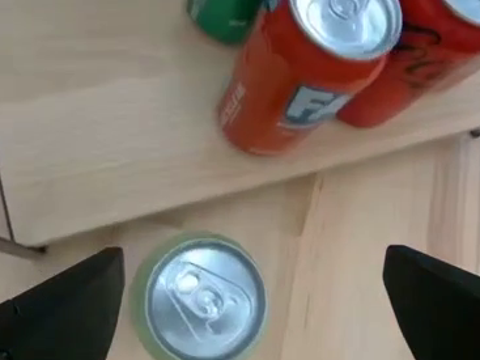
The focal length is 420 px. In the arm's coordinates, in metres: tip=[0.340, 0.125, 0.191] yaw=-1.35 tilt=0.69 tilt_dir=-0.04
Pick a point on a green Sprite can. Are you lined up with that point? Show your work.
Green Sprite can: at (198, 291)
Going straight down, the gripper lands at: (206, 285)
Gap right in the picture ≈ -0.003 m
Gap up in the picture ≈ -0.002 m
Picture right, in the arm's axes = (cos(yaw), sin(yaw)) = (cos(-1.35), sin(-1.35)) = (0.219, -0.976)
Picture up, in the arm's axes = (-sin(yaw), cos(yaw)) = (0.976, 0.219)
Move = gap right * picture right + gap up * picture up = -0.003 * (0.219, -0.976) + (-0.002) * (0.976, 0.219) = (-0.003, 0.002) m
Target = tip + move = (0.340, 0.125) + (-0.003, 0.002) = (0.337, 0.127) m
Length of the move = sqrt((-0.003)^2 + 0.002^2) = 0.004 m
Lined up (within 0.02 m)? 0.004 < 0.02, so yes
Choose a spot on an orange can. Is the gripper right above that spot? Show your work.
Orange can: at (325, 34)
Going straight down, the gripper lands at: (206, 285)
Gap right in the picture ≈ 0.043 m
Gap up in the picture ≈ 0.102 m
Picture right, in the arm's axes = (cos(yaw), sin(yaw)) = (cos(-1.35), sin(-1.35)) = (0.219, -0.976)
Picture up, in the arm's axes = (-sin(yaw), cos(yaw)) = (0.976, 0.219)
Move = gap right * picture right + gap up * picture up = 0.043 * (0.219, -0.976) + 0.102 * (0.976, 0.219) = (0.109, -0.020) m
Target = tip + move = (0.340, 0.125) + (0.109, -0.020) = (0.449, 0.105) m
Length of the move = sqrt(0.109^2 + (-0.020)^2) = 0.111 m
Lined up (within 0.02 m)? 0.111 >= 0.02, so no
